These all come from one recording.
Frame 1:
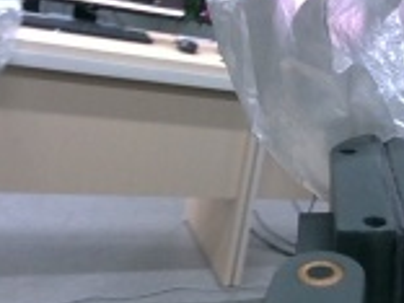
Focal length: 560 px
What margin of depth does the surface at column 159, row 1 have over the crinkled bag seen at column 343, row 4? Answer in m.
1.90 m
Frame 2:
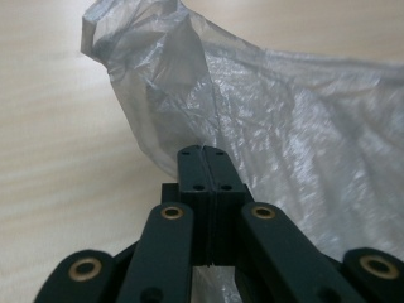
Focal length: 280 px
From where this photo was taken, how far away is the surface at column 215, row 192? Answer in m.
0.08 m
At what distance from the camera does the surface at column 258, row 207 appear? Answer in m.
0.08 m
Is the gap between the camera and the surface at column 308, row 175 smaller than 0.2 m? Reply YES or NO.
YES
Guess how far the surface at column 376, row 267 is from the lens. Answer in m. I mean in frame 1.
0.08 m
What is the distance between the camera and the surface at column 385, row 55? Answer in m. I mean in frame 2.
0.27 m
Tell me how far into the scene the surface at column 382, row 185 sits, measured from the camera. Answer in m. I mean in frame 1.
0.10 m
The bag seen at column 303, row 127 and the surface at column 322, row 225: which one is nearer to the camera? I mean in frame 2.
the surface at column 322, row 225
